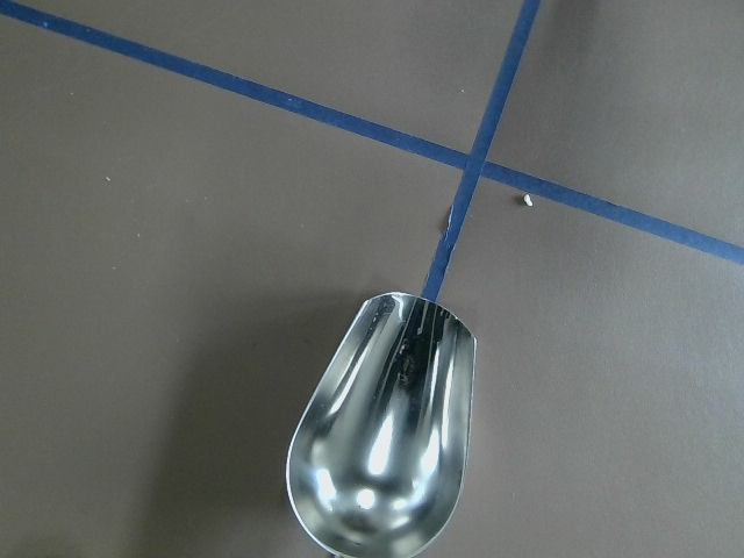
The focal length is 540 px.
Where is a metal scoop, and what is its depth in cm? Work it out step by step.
Location: (378, 450)
Edge pixels: (303, 414), (468, 439)
Apparent size = √((468 - 303)² + (439 - 414)²) = 167 px
Real size ≈ 9.7 cm
Distance = focal length × real size / apparent size = 540 × 9.7 / 167 = 31.4 cm
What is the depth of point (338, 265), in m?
0.338
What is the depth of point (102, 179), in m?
0.341
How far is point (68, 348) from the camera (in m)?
0.339
